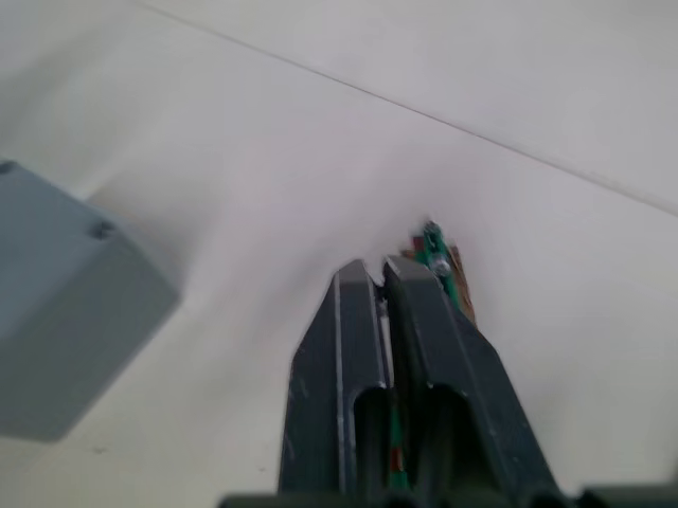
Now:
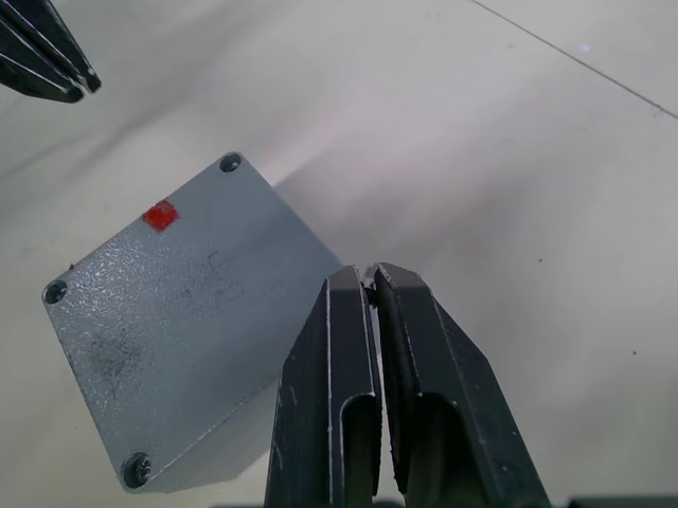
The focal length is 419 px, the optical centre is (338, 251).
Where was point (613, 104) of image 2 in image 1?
[333, 93]
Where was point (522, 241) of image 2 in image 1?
[276, 191]
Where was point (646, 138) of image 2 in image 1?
[356, 110]
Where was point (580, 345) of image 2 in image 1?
[320, 248]
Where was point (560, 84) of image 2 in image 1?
[297, 85]
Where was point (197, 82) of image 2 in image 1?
out of view
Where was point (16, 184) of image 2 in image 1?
out of view
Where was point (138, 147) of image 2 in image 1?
out of view
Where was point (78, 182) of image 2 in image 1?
out of view
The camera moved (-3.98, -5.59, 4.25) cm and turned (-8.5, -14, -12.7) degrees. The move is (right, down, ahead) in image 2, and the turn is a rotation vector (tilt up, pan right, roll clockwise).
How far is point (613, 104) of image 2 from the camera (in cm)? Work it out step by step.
Same point in image 1: (333, 93)
Lens distortion: small
Corrected for the turn = (333, 93) rotated by (8.5, 14, 12.7) degrees = (487, 25)
Parallax in x = 487 - 613 = -126 px
Pixels from centre = 487 - 338 = 149 px
Depth = (focal length · move right - pixels from centre · move ahead) / parallax = (419 · (-3.98) - 149 · 4.25) / (-126) = (-1667.62 - 633.25) / (-126) = -2300.87 / (-126) = 18.3 cm
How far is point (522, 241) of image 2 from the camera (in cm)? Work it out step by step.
Same point in image 1: (276, 191)
Lens distortion: small
Corrected for the turn = (276, 191) rotated by (8.5, 14, 12.7) degrees = (400, 125)
Parallax in x = 400 - 522 = -122 px
Pixels from centre = 400 - 338 = 62 px
Depth = (focal length · move right - pixels from centre · move ahead) / parallax = (419 · (-3.98) - 62 · 4.25) / (-122) = (-1667.62 - 263.5) / (-122) = -1931.12 / (-122) = 15.8 cm
